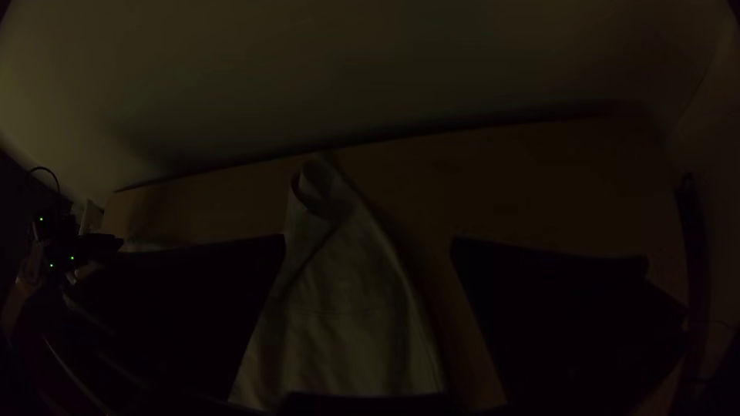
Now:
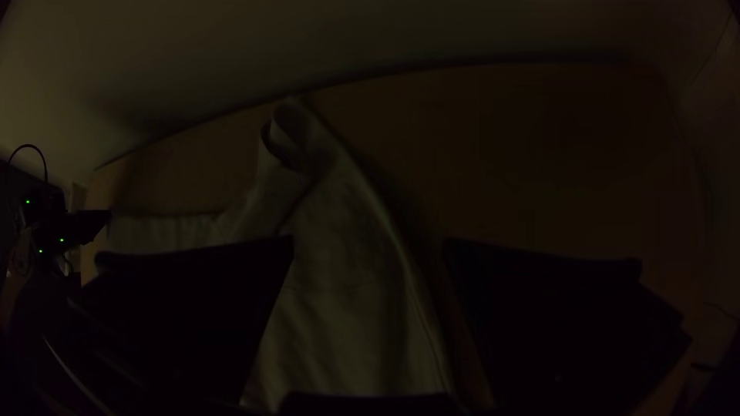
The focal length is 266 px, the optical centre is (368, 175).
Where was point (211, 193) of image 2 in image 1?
[243, 230]
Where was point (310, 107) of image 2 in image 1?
[332, 163]
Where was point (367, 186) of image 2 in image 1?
[380, 231]
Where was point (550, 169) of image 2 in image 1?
[528, 216]
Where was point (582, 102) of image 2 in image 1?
[560, 157]
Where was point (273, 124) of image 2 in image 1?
[301, 176]
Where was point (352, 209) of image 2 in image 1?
[367, 250]
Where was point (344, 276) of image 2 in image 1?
[360, 302]
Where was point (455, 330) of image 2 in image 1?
[448, 345]
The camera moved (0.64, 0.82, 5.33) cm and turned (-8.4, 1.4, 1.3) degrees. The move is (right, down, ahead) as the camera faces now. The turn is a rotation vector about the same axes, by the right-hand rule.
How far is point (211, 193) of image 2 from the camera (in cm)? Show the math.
Match in image 1: (243, 230)
Lens distortion: too large to triangulate
Estimated depth ~ 24.6 cm
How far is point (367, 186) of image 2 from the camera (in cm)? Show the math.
Match in image 1: (380, 231)
Lens distortion: small
Corrected for the turn = (380, 231) rotated by (8.4, -1.4, -1.3) degrees = (374, 191)
Disparity in x = 374 - 367 = 7 px, too small to triangulate
Estimated depth ~ 20.1 cm
